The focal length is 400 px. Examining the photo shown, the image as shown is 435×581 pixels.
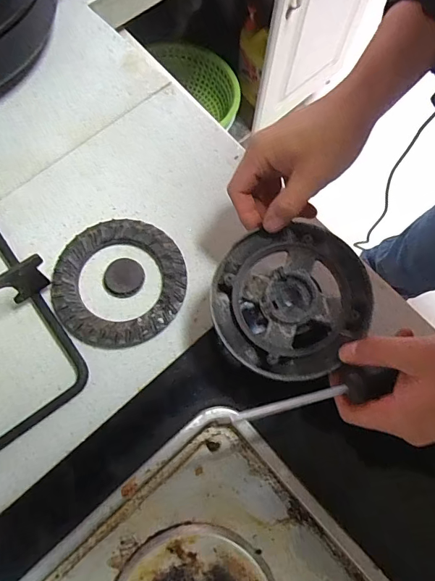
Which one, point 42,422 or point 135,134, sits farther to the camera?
point 135,134

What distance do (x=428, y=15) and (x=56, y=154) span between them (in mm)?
353

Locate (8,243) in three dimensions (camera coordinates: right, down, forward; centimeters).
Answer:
(-20.7, -4.6, 39.9)

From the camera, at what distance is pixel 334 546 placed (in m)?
0.33

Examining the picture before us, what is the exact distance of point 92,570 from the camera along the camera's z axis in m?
0.31

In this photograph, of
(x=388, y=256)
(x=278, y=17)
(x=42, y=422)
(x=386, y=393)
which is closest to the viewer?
(x=386, y=393)

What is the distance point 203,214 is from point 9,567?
34.2cm

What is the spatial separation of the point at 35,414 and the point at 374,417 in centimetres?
27.1

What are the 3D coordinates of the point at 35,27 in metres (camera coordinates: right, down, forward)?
(-0.188, -0.271, 0.418)

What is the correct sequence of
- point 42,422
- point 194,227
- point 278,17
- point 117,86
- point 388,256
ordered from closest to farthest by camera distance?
point 42,422 < point 194,227 < point 117,86 < point 388,256 < point 278,17

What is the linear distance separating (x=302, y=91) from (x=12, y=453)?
123.5 centimetres

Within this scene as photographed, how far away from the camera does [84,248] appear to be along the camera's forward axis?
38.3 centimetres

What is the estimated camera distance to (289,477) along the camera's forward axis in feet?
1.10

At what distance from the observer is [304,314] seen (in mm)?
311

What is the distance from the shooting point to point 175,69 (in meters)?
1.10

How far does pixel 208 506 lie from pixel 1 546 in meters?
0.16

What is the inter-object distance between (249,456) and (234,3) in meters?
1.20

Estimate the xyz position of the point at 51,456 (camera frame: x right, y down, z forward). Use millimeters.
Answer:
(-140, 139, 340)

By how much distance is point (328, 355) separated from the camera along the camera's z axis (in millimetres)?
311

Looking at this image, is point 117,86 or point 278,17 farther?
point 278,17

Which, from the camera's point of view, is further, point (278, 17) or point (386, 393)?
point (278, 17)

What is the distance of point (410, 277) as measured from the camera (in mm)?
663

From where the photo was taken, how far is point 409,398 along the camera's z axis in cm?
26.6
